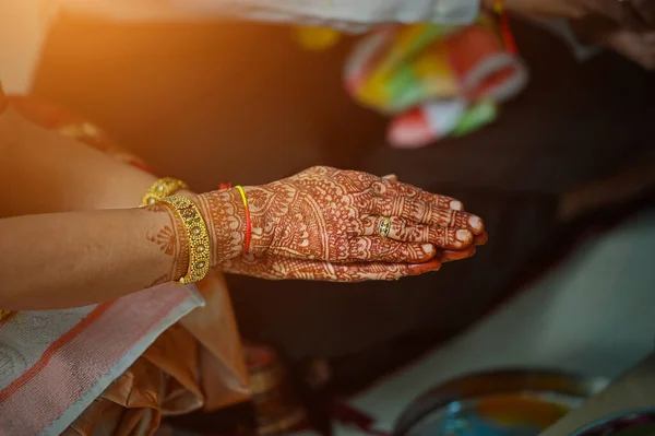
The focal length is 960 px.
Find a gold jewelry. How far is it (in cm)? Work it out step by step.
Location: (193, 237)
Endpoints: (182, 196), (201, 279)
Size in pixels = √((201 - 182)² + (279 - 196)²) = 85 px
Actual size ≈ 5.8 cm
Depth = focal length · actual size / size in pixels = 960 · 5.8 / 85 = 65.5 cm
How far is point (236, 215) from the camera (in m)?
0.672
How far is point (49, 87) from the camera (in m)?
0.973
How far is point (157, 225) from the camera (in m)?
0.644
